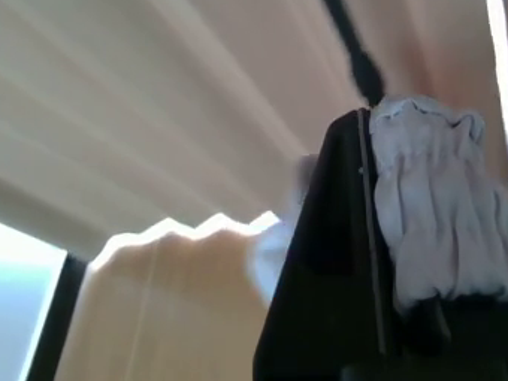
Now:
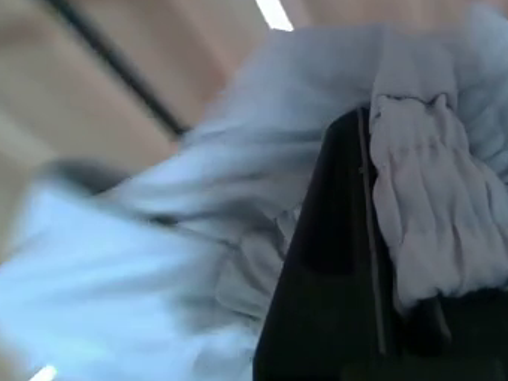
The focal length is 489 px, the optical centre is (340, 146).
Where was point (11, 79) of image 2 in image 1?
out of view
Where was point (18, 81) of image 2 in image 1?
out of view
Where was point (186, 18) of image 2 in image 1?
out of view
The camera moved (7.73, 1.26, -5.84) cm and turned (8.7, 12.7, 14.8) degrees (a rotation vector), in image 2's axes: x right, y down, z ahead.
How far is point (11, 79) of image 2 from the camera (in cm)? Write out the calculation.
Same point in image 1: out of view, so can't triangulate
Depth by eye: about 62.9 cm
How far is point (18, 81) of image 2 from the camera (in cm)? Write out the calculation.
Same point in image 1: out of view, so can't triangulate
Depth by eye: about 63.7 cm
